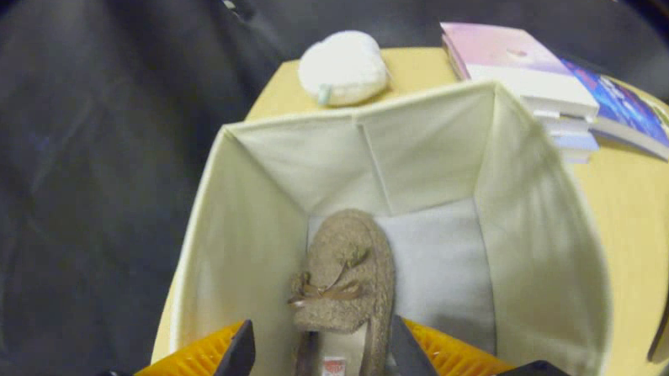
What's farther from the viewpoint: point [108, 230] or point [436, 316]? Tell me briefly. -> I think point [108, 230].
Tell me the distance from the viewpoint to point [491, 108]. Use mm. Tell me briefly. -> I'd say 162 mm.
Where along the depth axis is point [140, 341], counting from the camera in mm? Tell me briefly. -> Around 313 mm.
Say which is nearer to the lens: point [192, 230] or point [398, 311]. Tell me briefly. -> It looks like point [192, 230] is nearer.
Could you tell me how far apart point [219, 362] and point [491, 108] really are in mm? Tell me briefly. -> Straight line: 226 mm.
